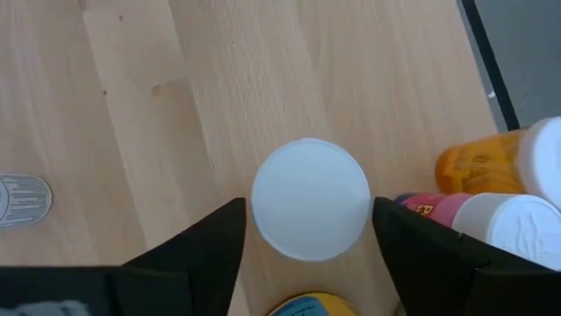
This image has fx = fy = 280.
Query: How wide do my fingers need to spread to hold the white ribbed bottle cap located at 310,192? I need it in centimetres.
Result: 4.2 centimeters.
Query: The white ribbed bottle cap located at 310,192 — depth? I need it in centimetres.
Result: 10.0 centimeters.
